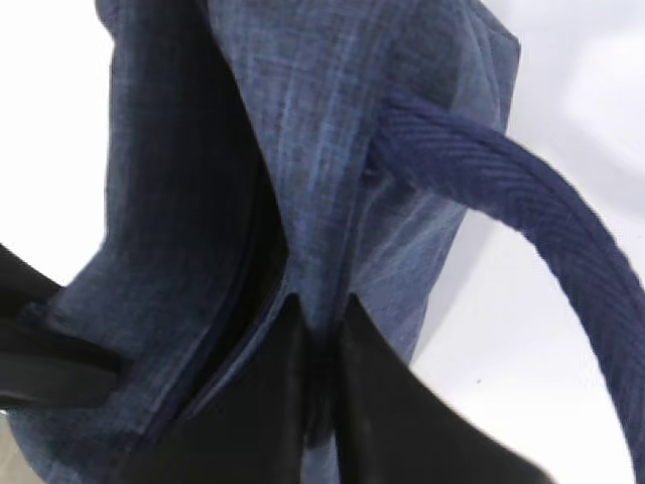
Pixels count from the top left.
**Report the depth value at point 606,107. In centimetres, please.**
26 centimetres.

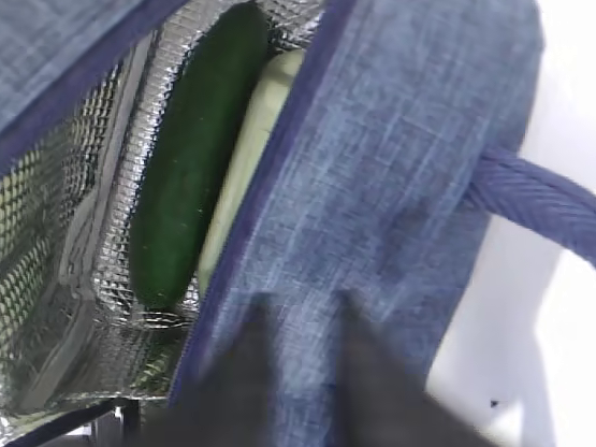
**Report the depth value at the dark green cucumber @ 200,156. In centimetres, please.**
26 centimetres.

